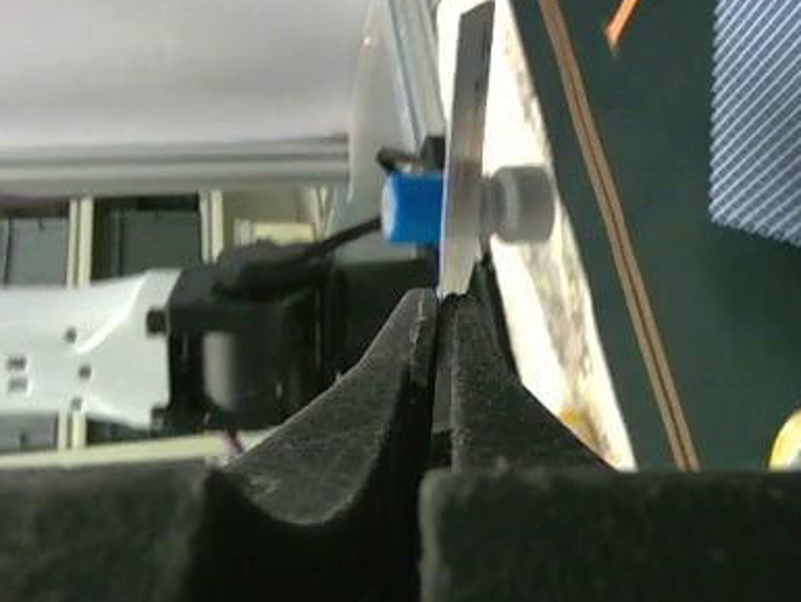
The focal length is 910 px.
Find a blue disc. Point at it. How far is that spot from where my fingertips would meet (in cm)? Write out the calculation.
Where the fingertips would meet: at (448, 309), depth ≈ 14.9 cm
Blue disc: at (417, 188), depth ≈ 34.7 cm
Forward = object depth - fingertip depth = 34.7 - 14.9 = 19.8 cm
Right of the fingertips ≈ -1.9 cm
Down from the fingertips ≈ -2.1 cm
Distance = √(forward² + right² + down²) = √(19.8² + (-1.9)² + (-2.1)²) = 20.0 cm
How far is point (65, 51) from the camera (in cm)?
67.2
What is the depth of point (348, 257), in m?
0.469
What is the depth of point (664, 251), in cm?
26.7
